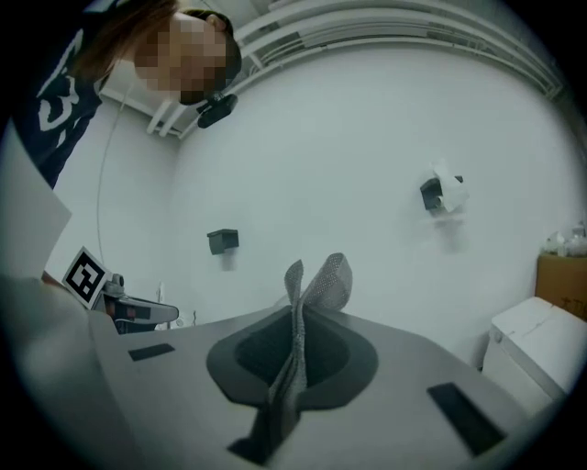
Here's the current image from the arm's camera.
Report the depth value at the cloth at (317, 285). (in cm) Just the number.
9.1

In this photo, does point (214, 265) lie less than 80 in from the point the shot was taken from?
yes

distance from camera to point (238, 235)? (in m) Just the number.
0.844

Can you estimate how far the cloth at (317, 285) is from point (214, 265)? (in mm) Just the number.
1055

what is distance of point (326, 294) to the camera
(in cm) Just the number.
9.0

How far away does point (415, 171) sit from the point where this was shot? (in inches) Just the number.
19.3

